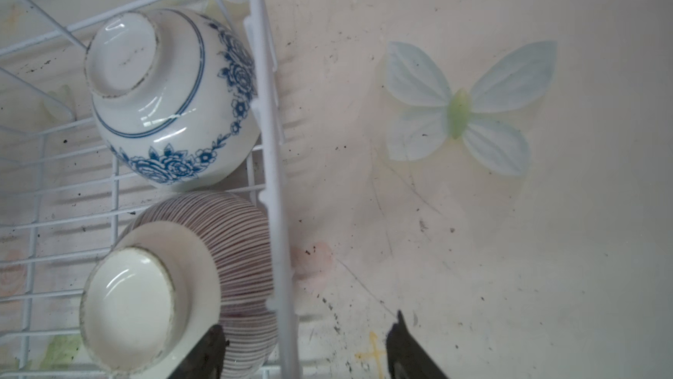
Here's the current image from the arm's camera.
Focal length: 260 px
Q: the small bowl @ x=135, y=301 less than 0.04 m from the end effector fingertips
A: No
